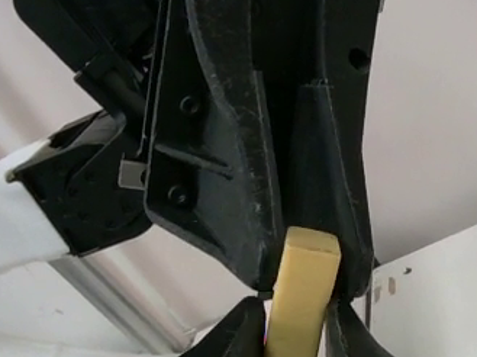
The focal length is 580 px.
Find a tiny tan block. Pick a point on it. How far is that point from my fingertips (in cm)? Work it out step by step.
Where the fingertips would meet: at (295, 306), depth ≈ 14.9 cm
Tiny tan block: at (310, 257), depth ≈ 12.8 cm
Ahead = object depth - fingertip depth = 12.8 - 14.9 = -2.1 cm
Right of the fingertips ≈ 0.4 cm
Down from the fingertips ≈ -1.3 cm
Distance = √(ahead² + right² + down²) = √((-2.1)² + 0.4² + (-1.3)²) = 2.5 cm
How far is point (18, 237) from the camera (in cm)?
30.8
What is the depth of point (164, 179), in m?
0.18
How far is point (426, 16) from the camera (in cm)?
54.7
